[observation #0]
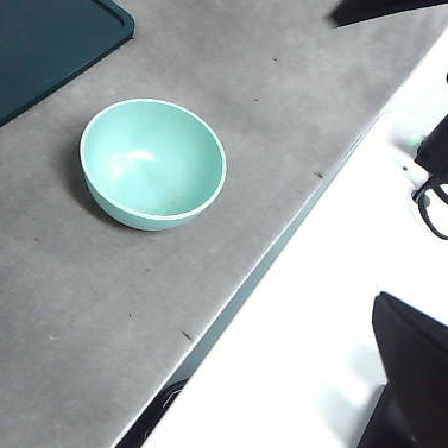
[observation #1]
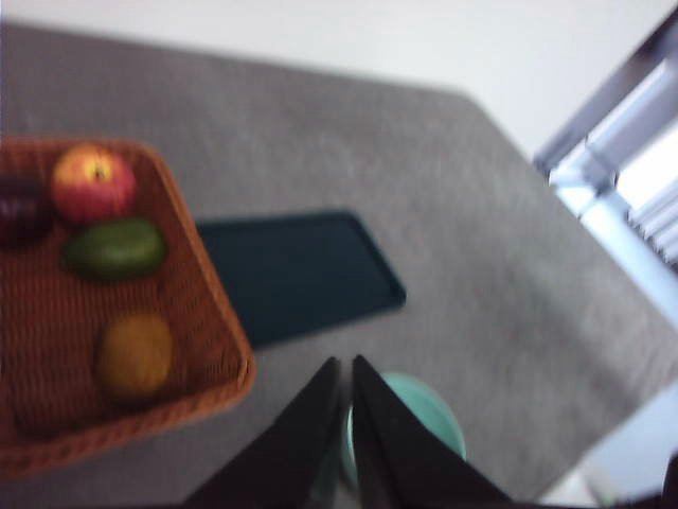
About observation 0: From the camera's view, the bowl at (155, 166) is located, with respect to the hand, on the left.
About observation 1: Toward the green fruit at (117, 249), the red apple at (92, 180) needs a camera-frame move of 2.4 cm right, 5.9 cm down and 0.8 cm back.
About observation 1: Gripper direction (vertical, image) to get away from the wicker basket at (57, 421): up.
